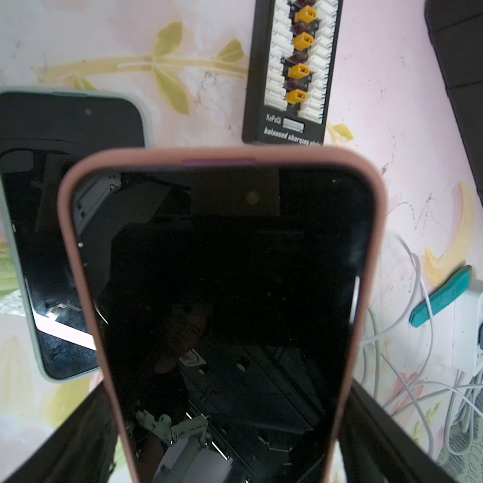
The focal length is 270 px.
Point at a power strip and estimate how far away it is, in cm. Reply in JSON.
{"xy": [472, 304], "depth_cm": 42.1}
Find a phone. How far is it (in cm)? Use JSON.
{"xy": [48, 128], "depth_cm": 13.9}
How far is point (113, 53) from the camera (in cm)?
15.5
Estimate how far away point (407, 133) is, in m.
0.304
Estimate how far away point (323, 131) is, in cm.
21.8
